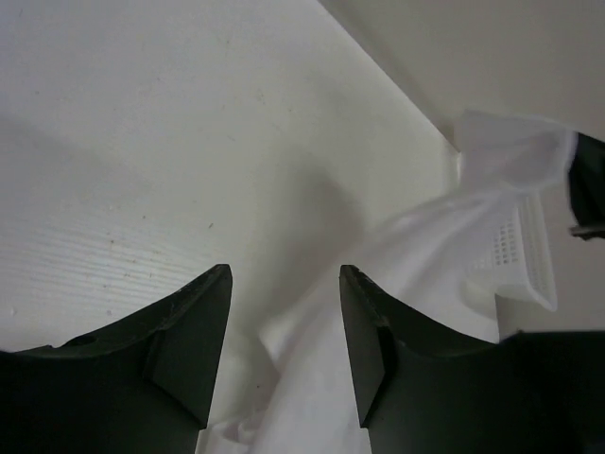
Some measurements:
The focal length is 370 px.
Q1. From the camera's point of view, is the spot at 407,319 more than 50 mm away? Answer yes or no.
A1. yes

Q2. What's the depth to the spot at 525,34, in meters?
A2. About 0.540 m.

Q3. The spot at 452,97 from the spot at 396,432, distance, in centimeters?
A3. Around 71.9 cm, point to point.

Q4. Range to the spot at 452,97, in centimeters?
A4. Looks like 67.4 cm.

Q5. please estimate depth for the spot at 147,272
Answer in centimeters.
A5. Roughly 25.5 cm.

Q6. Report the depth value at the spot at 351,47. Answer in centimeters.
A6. I'd say 53.0 cm.

